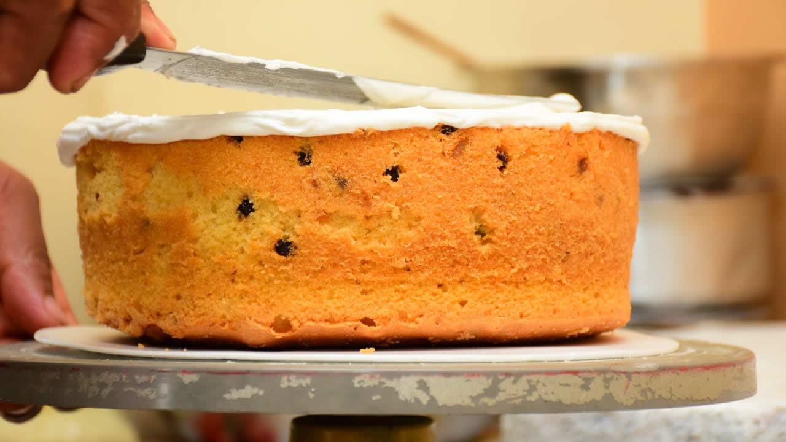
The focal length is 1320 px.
**Question:** How long is the cake at [356, 226]? Use millimeters.
**Answer:** The longest side of the cake at [356, 226] is approximately 208 mm.

**Question:** Need depth of the white frosting on cake at [331, 122] from the camera. Use millimeters.
**Answer:** The white frosting on cake at [331, 122] has a depth from the camera of 480 mm.

**Question:** Need to know how long the white frosting on cake at [331, 122] is before moving on. Use millimeters.
**Answer:** The span of the white frosting on cake at [331, 122] along its longest direction is 214 mm.

